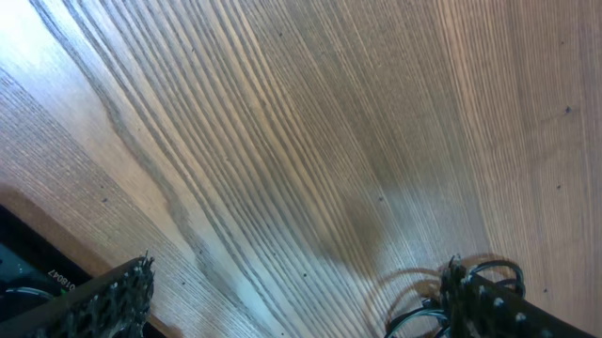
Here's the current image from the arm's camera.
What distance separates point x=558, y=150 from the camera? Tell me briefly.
The distance between the lens and point x=558, y=150 is 28.0 cm.
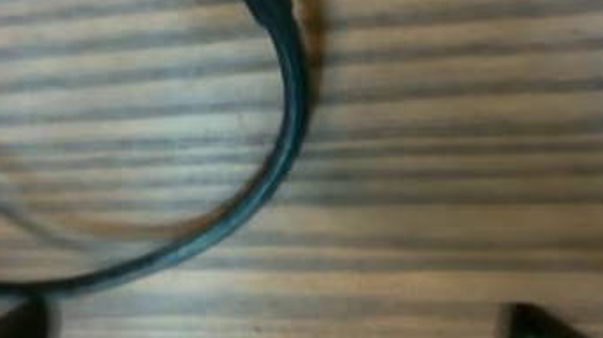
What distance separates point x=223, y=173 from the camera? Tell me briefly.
The distance between the lens and point x=223, y=173 is 13.8 cm.
